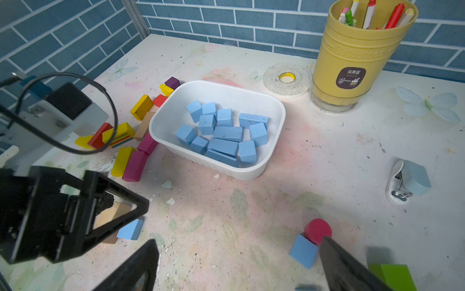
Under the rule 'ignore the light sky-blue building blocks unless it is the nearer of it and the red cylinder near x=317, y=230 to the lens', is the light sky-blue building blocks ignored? yes
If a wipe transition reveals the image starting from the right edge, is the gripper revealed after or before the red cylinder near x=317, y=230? after
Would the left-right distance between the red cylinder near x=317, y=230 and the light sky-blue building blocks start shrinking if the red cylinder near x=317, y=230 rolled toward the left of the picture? yes
